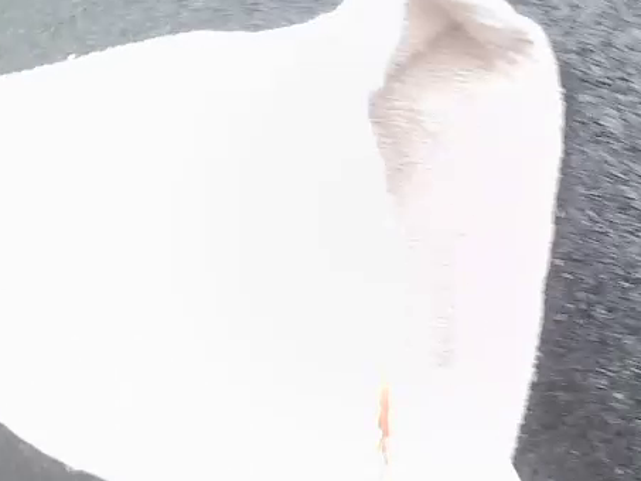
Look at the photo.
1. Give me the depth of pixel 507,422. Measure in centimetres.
15.2 centimetres
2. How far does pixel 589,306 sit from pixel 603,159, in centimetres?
3.0 centimetres
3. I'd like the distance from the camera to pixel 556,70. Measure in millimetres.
156 millimetres
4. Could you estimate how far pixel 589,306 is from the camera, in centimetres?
15.1 centimetres
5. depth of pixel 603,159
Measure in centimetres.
15.2 centimetres
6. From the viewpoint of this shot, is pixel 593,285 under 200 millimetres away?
Yes
